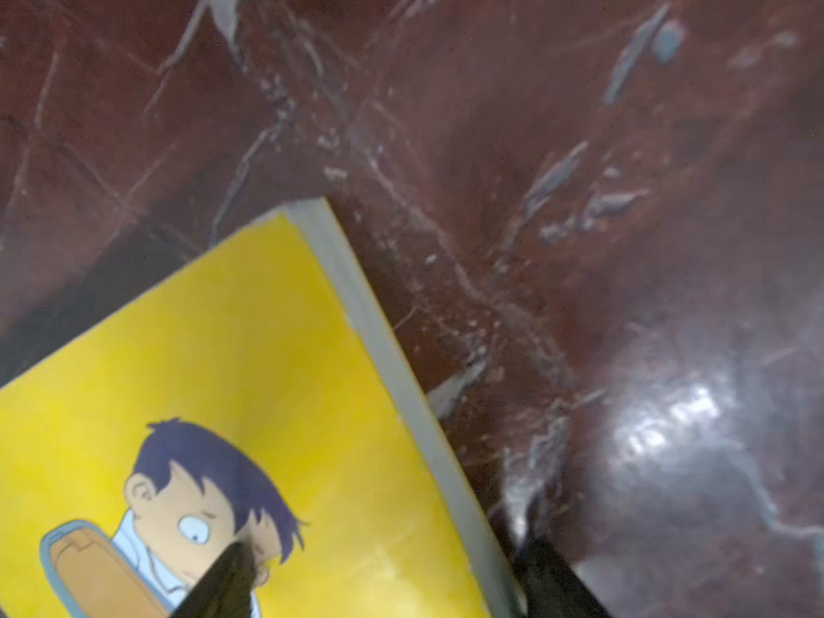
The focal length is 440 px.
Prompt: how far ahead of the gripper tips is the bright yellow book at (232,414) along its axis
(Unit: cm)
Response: The bright yellow book is 0.6 cm ahead.

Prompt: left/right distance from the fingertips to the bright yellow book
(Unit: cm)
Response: Roughly 3.0 cm left for the bright yellow book.

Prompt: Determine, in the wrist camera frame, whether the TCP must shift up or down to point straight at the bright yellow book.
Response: Nudge it up.

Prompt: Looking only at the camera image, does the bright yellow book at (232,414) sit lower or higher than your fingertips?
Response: In the camera image, the bright yellow book at (232,414) appears higher than the fingertips.

